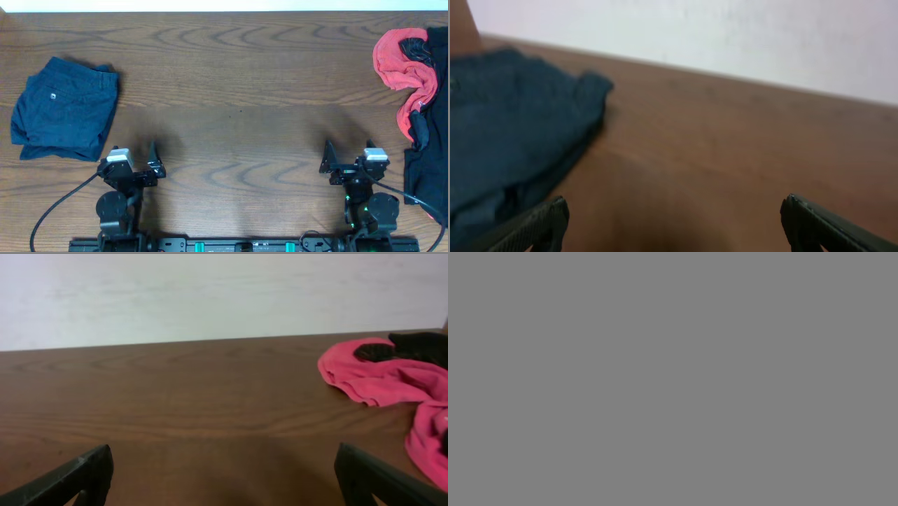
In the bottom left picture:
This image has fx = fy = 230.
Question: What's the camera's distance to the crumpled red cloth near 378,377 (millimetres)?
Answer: 408

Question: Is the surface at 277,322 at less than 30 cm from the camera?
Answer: No.

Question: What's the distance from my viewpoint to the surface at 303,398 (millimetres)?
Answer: 383

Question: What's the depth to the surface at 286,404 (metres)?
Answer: 0.376

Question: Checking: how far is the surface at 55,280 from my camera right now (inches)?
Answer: 20.8

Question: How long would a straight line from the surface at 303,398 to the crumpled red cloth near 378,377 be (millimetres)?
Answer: 153

